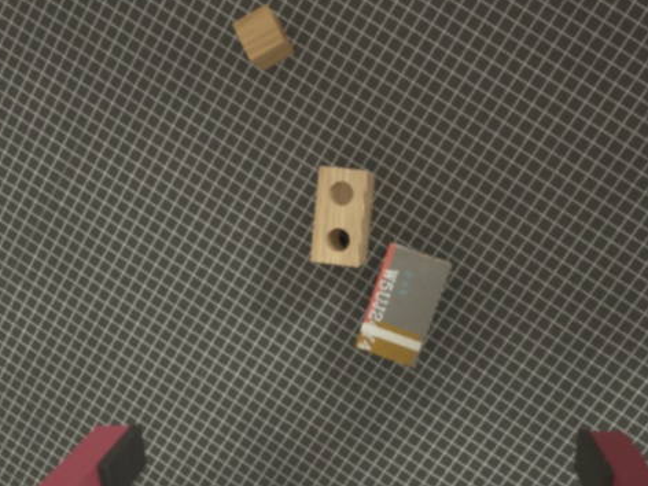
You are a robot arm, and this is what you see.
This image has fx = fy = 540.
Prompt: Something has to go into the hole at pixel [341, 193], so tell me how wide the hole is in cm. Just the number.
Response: 2

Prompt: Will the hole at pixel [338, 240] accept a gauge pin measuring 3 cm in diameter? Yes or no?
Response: no

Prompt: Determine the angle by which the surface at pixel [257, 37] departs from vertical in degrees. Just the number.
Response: 90

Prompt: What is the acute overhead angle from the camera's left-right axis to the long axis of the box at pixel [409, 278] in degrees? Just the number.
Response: 72

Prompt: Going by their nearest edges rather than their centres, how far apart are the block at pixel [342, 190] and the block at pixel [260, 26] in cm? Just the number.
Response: 10

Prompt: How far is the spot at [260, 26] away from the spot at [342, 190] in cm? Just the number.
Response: 13

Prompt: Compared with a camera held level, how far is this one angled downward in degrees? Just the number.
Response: 78

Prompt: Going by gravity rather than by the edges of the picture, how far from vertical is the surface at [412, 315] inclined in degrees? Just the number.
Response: 90

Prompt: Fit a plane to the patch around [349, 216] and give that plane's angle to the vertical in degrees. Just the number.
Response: 90

